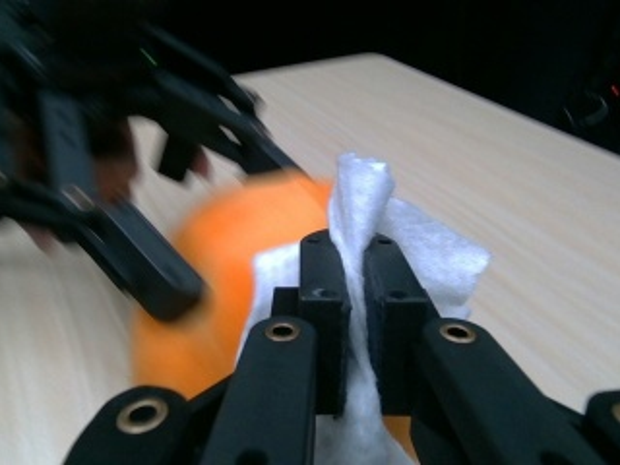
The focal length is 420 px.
Between the spot at pixel (35, 105) and the white wipe at (361, 204), the one closer to the camera is the white wipe at (361, 204).
The spot at pixel (605, 264) sits 32.4 cm from the camera.
Comparing the spot at pixel (566, 126) and the spot at pixel (450, 355), the more distant object is the spot at pixel (566, 126).
The camera is separated from the spot at pixel (450, 128) by 49.8 cm.
From where the picture was taken, the spot at pixel (16, 179) is about 11.9 cm away.
In this image, the depth of the spot at pixel (510, 235) is roughly 34.5 cm.
Measured in 3D, the distance from the spot at pixel (605, 264) to the white wipe at (361, 204) is 31.3 cm.
